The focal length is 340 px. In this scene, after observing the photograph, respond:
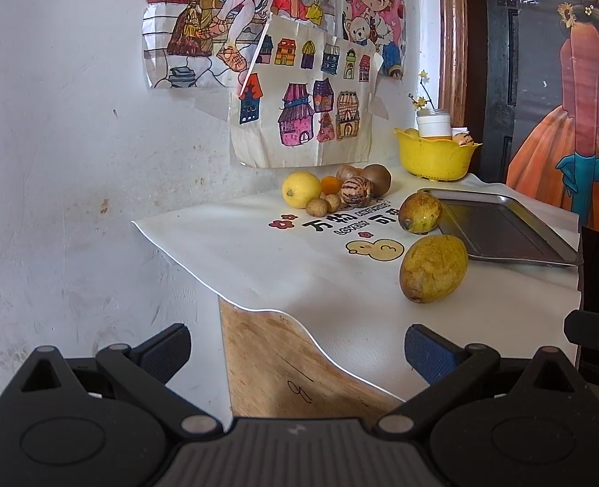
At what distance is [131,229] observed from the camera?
42.4 cm

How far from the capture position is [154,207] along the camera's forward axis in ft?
1.448

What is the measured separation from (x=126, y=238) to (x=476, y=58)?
101.0 centimetres

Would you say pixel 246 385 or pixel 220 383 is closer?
pixel 246 385

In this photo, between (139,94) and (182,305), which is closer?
(139,94)

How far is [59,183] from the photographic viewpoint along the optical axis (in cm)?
33.4

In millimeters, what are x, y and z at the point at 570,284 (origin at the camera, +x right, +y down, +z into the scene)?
(321, 48, 299)

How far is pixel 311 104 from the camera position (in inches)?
22.70

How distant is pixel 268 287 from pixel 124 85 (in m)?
0.315

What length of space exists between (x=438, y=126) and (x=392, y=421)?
756 millimetres

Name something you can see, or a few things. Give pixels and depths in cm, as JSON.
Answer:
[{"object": "empty metal tray", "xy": [501, 227], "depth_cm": 46.1}, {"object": "yellow bowl", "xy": [435, 154], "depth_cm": 67.4}, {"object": "lemon", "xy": [301, 190], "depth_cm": 46.8}, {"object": "white wall", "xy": [45, 135], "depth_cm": 30.1}, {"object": "striped fruit", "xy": [357, 192], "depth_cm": 49.1}, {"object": "brown kiwi", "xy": [376, 178], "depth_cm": 55.5}]

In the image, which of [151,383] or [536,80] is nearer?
[151,383]

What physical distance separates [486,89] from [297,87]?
715 millimetres

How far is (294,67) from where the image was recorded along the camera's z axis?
20.40 inches

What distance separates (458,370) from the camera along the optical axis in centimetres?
7.8

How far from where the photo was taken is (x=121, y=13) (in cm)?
30.6

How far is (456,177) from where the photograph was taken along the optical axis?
713mm

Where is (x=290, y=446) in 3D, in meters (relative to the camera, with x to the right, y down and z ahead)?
(-0.002, 0.037, 0.053)
